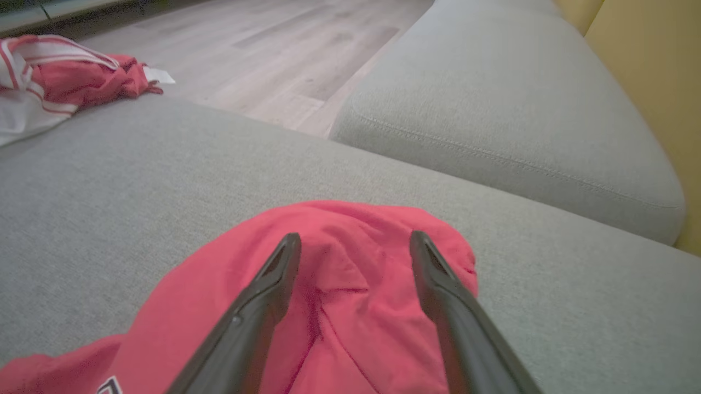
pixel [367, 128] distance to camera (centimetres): 42.0
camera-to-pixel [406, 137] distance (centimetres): 40.5
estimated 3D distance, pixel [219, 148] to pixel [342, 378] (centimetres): 25.0
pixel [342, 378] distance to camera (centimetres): 10.4
